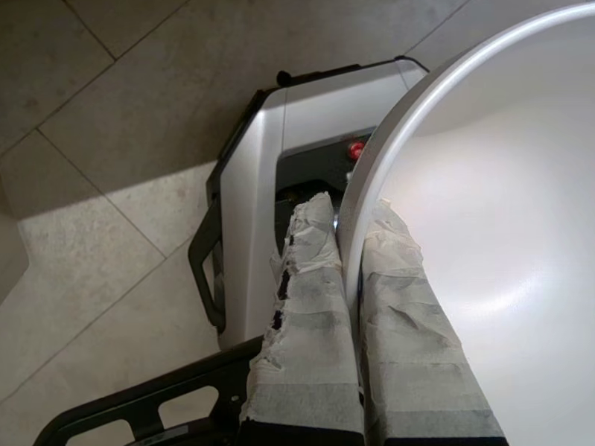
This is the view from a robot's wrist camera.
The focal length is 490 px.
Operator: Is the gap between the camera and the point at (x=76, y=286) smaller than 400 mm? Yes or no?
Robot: no
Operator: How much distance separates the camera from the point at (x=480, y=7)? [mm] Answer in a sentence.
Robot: It's about 1027 mm away.
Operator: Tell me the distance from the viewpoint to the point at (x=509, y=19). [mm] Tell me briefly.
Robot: Depth: 1044 mm.
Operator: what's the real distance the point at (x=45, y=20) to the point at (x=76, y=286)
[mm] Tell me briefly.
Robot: About 475 mm apart.
